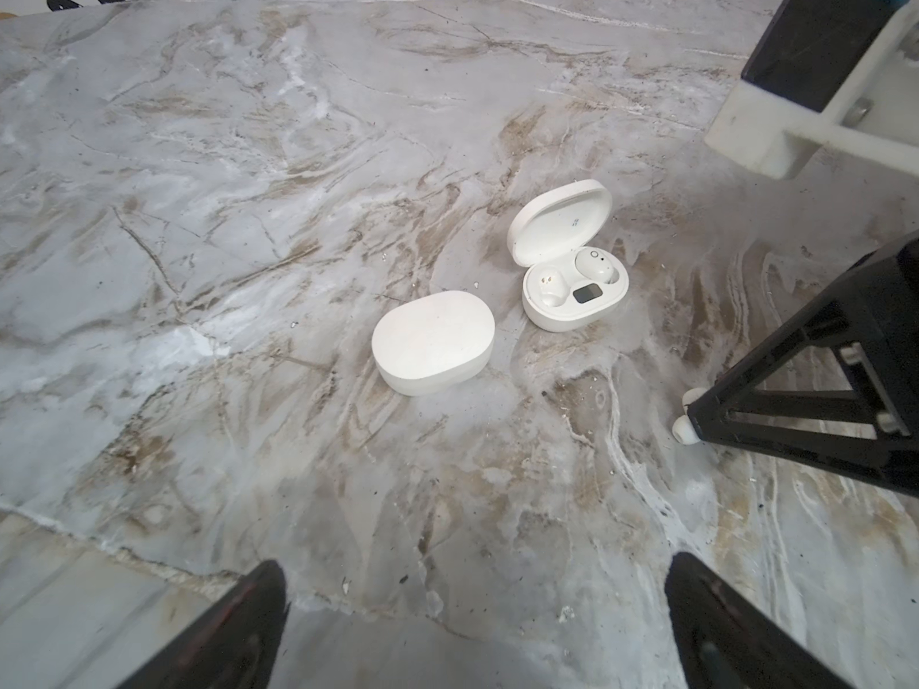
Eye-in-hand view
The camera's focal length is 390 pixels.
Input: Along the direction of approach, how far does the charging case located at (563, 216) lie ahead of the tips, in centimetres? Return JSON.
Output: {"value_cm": 15.9}
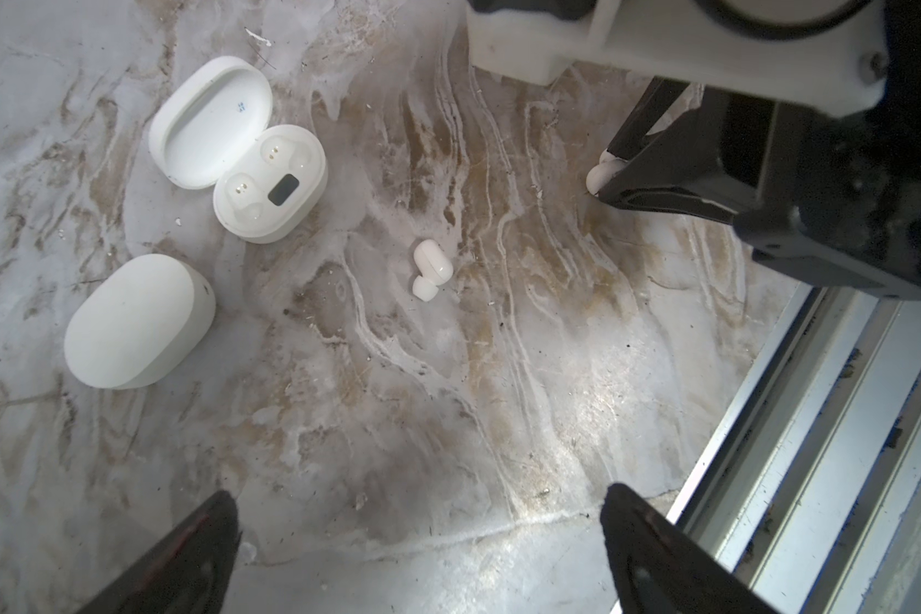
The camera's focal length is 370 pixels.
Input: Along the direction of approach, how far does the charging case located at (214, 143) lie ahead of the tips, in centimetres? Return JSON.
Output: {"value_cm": 12.3}
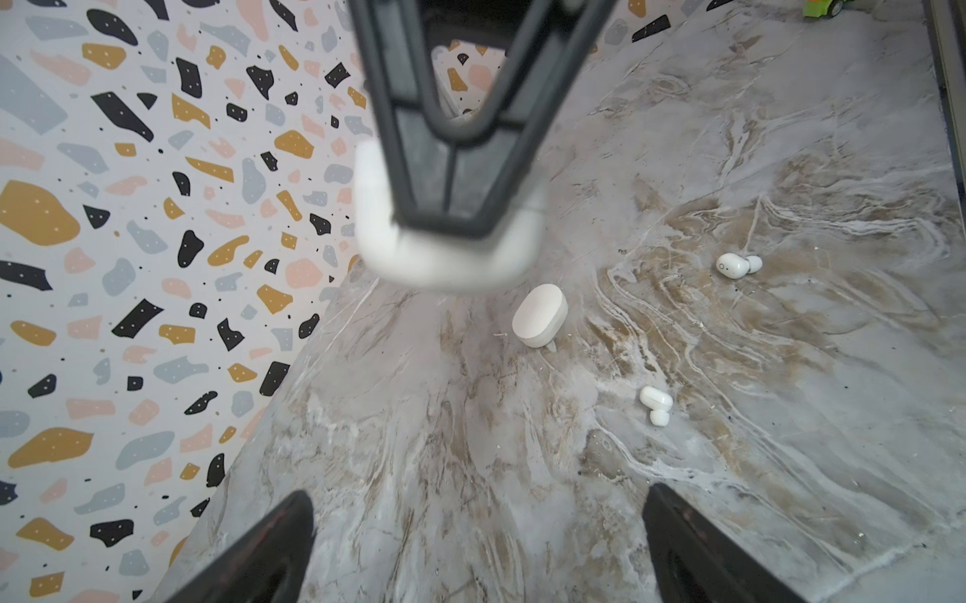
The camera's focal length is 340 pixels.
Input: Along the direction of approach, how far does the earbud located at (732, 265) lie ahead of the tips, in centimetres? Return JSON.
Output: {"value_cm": 18.4}
